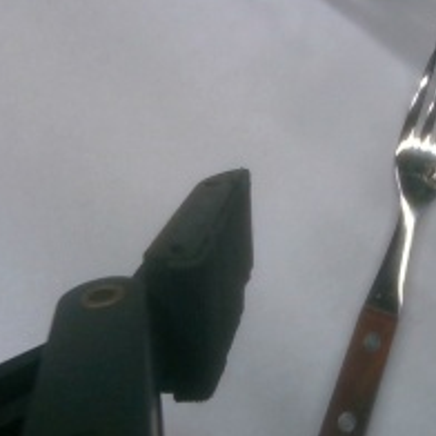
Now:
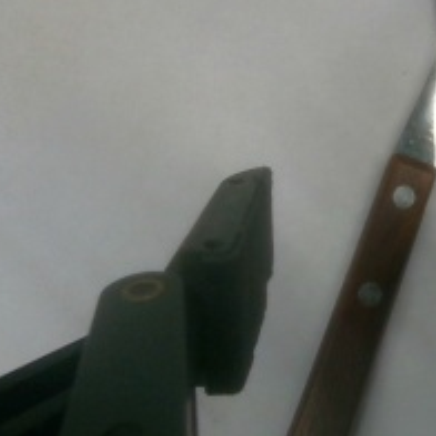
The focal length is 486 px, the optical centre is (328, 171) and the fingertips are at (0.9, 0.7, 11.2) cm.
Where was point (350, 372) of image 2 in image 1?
out of view
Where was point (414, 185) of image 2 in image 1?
[380, 332]
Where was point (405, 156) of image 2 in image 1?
[374, 308]
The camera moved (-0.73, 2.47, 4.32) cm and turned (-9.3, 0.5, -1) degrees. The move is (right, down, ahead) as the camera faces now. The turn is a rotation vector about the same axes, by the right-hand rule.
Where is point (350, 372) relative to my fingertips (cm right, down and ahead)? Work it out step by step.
Same point in image 1: out of view, so can't triangulate
Depth by eye ~ 12.5 cm
Right of the camera = (x - centre x) * depth / focal length = (350 - 328) * 12.5 / 486 = 0.6 cm
Down from the camera = (y - centre y) * depth / focal length = (372 - 171) * 12.5 / 486 = 5.2 cm
Offset = (right, down, depth) - fingertips = (0.6, 5.2, 12.5) - (0.9, 0.7, 11.2) = (-0.3, 4.5, 1.3) cm
If I closed now, would that point be between the fingertips? no
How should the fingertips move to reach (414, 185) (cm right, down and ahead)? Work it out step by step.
Same point in image 1: (380, 332)
Lens distortion: small
Without the rotation = (380, 332) rotated by (9.3, -0.5, 1) degrees = (372, 249)
Shift in y = 249 - 185 = 64 px
Pixels from centre = 249 - 171 = 78 px
Depth = (focal length * move down - pixels from centre * move ahead) / shift = (486 * 2.47 - 78 * 4.32) / 64 = (1200.42 - 336.96) / 64 = 863.46 / 64 = 13.5 cm
Right of the camera = (x - centre x) * depth / focal length = (414 - 328) * 13.5 / 486 = 2.4 cm
Down from the camera = (y - centre y) * depth / focal length = (185 - 171) * 13.5 / 486 = 0.4 cm
Offset = (right, down, depth) - fingertips = (2.4, 0.4, 13.5) - (0.9, 0.7, 11.2) = (1.5, -0.3, 2.3) cm
If I closed now, would that point be between the fingertips? no
